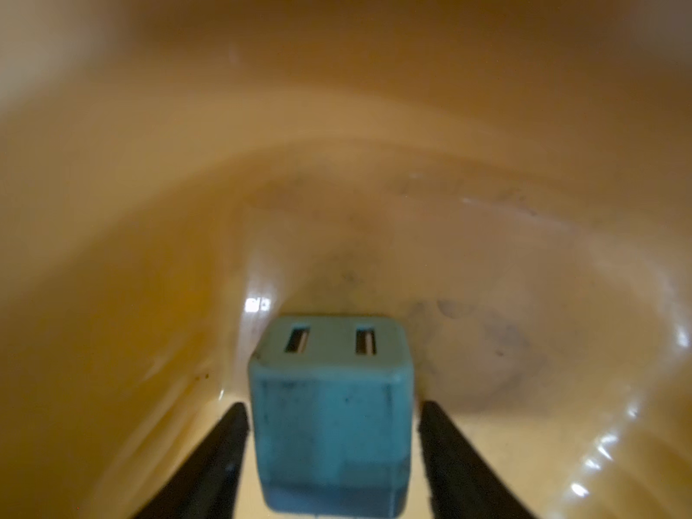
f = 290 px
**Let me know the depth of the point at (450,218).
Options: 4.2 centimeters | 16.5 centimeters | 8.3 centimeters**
8.3 centimeters

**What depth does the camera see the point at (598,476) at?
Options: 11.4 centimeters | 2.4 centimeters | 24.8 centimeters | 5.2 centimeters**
11.4 centimeters

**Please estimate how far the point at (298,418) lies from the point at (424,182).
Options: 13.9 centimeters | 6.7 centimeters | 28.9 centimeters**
6.7 centimeters

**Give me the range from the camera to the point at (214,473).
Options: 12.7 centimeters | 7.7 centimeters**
7.7 centimeters

